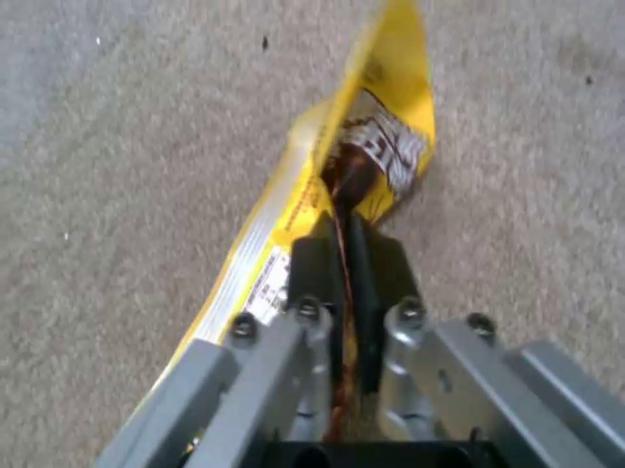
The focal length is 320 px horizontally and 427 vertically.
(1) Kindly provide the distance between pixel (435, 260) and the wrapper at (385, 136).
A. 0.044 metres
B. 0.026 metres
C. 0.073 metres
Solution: A
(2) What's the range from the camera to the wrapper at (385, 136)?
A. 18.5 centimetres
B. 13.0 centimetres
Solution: B
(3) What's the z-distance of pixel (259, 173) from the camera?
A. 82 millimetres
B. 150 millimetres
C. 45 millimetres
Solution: B
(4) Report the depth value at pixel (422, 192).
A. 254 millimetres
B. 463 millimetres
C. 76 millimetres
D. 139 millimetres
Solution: D
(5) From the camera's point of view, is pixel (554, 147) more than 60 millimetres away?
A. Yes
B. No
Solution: A
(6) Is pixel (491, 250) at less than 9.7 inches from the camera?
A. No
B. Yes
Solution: B
